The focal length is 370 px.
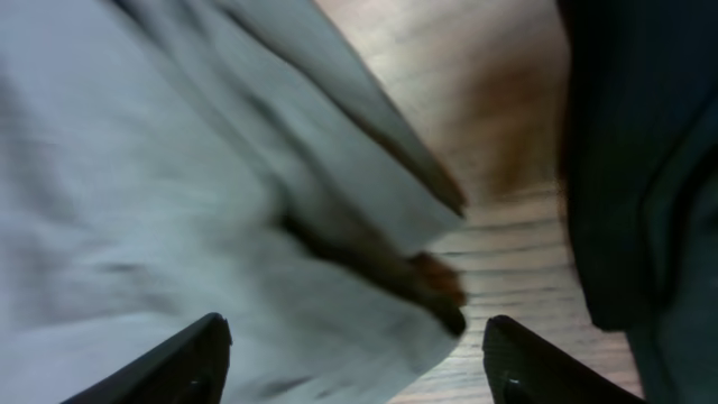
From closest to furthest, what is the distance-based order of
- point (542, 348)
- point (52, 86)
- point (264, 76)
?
point (542, 348)
point (264, 76)
point (52, 86)

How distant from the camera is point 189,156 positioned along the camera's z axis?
139 mm

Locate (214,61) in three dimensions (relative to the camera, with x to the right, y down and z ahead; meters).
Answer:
(-0.048, -0.047, 0.122)

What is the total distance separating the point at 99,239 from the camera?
0.17 m

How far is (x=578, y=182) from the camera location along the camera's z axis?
0.363 ft

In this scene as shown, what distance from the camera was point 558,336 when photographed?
135 millimetres

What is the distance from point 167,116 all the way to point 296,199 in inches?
2.26

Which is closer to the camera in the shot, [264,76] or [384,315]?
[264,76]

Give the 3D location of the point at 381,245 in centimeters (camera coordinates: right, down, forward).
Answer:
(1.0, 1.7, 13.7)

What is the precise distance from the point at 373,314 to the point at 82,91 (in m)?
0.14

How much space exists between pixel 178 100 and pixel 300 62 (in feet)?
0.16

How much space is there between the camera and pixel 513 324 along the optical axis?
0.08 m

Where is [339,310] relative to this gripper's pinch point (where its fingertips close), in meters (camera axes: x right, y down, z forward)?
(-0.007, 0.010, 0.055)

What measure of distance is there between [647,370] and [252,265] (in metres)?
0.15

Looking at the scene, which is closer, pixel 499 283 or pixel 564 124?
pixel 564 124

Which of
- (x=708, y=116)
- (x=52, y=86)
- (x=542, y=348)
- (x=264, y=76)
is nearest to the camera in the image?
(x=542, y=348)

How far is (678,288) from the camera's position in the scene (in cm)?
10.5

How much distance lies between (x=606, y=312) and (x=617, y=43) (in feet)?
0.28

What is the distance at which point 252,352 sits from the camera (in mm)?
167

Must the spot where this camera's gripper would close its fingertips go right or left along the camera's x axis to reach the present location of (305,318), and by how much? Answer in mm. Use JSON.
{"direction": "left", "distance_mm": 21}

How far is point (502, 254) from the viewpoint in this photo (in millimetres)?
128

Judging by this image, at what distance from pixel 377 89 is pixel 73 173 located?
0.447 ft

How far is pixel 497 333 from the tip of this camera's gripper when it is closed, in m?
0.04

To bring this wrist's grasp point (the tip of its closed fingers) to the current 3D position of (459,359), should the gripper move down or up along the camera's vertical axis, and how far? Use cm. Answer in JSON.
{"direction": "down", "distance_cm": 3.1}

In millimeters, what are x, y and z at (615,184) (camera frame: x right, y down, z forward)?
(76, -5, 106)

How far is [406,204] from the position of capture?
0.13 metres

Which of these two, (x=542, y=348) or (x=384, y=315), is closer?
(x=542, y=348)
